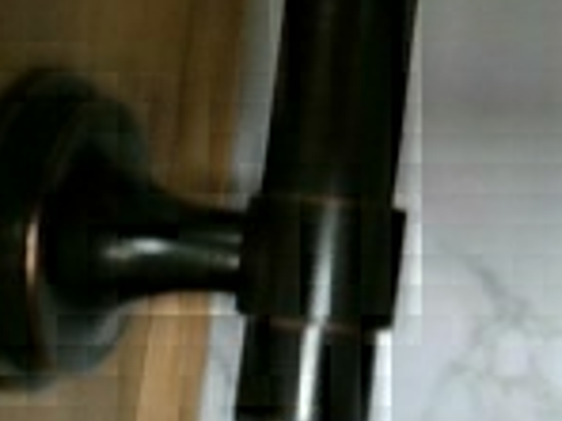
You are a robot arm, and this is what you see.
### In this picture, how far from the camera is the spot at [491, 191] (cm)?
26.4 cm

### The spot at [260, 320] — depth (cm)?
18.0 cm

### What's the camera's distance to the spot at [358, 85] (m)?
0.178 m

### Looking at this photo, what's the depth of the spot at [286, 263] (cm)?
17.8 cm

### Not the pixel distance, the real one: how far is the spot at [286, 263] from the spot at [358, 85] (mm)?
29 mm

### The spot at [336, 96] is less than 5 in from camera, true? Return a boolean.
false

